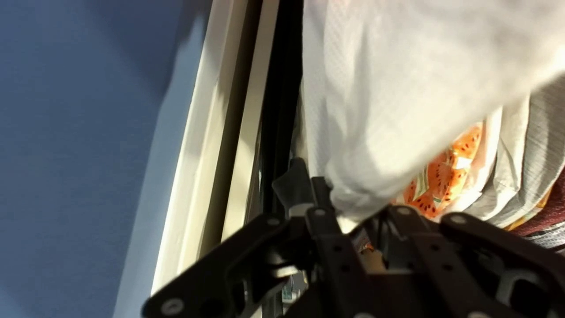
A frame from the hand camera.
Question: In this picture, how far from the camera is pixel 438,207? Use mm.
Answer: That's 481mm.

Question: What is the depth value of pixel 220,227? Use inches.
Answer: Around 12.7in.

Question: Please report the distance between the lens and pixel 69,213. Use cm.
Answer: Its depth is about 13.6cm.

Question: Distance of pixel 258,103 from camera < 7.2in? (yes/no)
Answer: no

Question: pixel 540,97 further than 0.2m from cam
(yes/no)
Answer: yes

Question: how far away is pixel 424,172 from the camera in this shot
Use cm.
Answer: It's about 51.6cm away.

